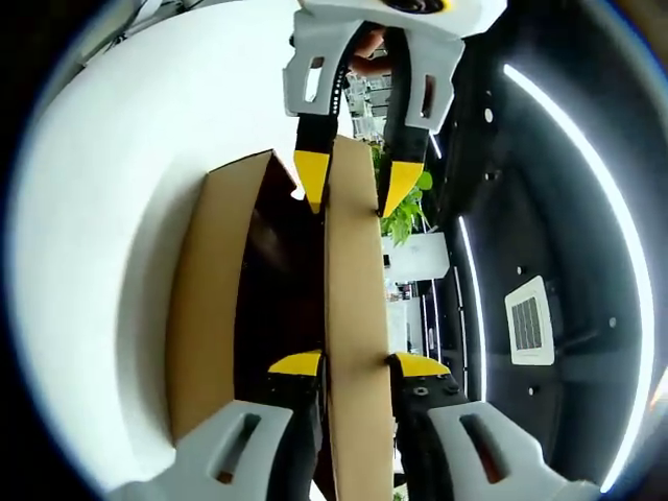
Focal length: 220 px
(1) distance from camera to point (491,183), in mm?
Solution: The camera is 3036 mm from point (491,183).
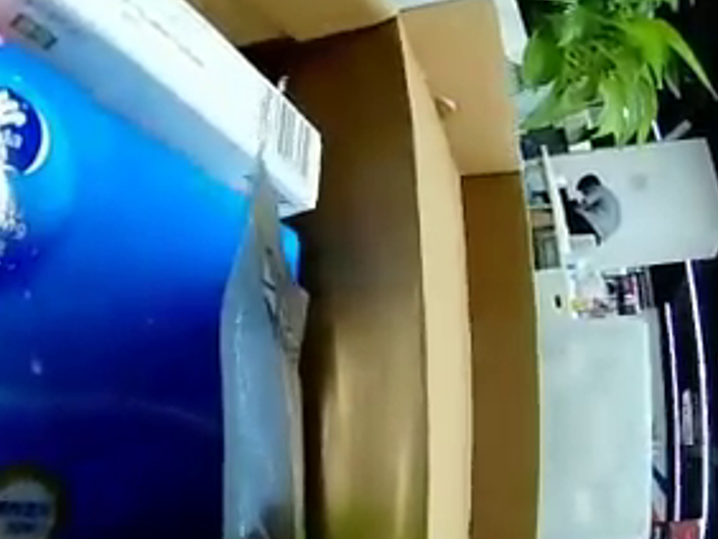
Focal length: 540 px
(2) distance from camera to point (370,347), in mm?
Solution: The camera is 159 mm from point (370,347).
